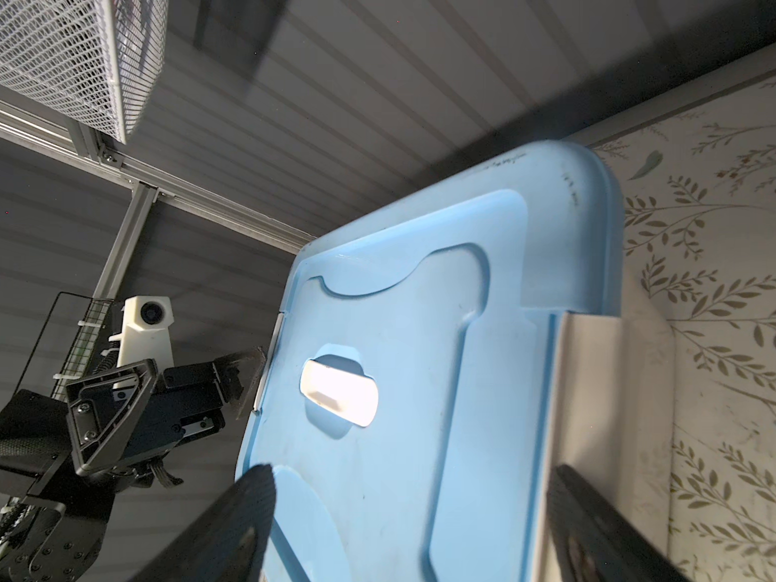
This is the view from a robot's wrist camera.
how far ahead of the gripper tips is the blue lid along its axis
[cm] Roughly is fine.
9

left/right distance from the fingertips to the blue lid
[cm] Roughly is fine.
right 1

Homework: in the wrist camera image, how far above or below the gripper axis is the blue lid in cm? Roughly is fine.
up 1

